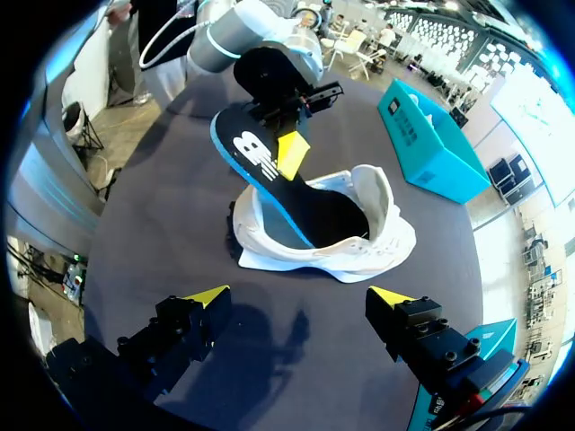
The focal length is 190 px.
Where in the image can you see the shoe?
(368,257)

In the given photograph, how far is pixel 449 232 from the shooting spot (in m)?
0.39

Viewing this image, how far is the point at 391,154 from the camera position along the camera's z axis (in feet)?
1.46

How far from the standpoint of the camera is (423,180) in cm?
39.7

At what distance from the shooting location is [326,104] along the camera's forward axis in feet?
0.61

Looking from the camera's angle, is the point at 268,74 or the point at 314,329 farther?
the point at 314,329

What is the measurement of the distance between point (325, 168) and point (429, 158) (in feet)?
0.79

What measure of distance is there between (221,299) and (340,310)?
8.44 inches

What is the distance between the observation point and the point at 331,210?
205 millimetres

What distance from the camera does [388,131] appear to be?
0.49 m

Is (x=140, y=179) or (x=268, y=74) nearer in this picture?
(x=268, y=74)

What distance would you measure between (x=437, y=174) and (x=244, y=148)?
0.45m

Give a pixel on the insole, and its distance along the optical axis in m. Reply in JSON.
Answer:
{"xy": [260, 176], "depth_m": 0.136}

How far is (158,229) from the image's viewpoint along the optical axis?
233 millimetres

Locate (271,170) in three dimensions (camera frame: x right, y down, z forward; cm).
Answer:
(-2.3, -4.1, 14.9)

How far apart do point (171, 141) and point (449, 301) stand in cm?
70.8

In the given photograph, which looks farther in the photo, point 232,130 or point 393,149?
point 393,149

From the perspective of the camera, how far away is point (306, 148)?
0.17 m

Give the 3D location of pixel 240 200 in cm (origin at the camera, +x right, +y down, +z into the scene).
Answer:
(-5.9, -2.0, 18.1)
